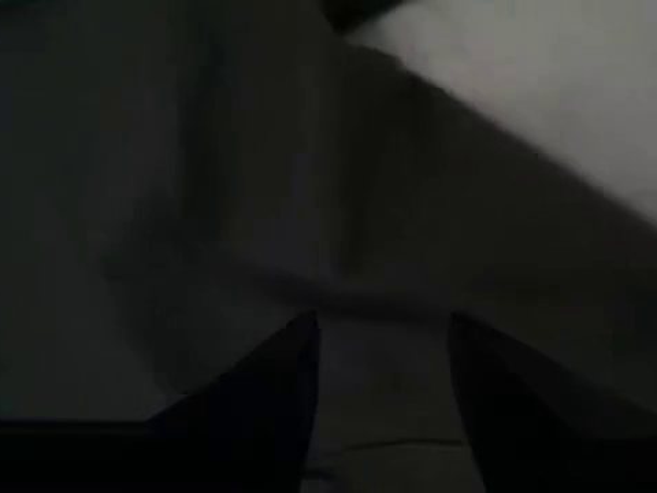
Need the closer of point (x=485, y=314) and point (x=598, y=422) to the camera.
point (x=598, y=422)
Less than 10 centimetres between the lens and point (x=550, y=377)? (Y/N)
Y
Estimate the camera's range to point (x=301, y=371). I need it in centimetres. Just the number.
7.6
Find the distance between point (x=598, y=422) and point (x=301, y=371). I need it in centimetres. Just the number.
4.4
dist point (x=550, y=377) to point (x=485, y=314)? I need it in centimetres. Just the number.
4.7
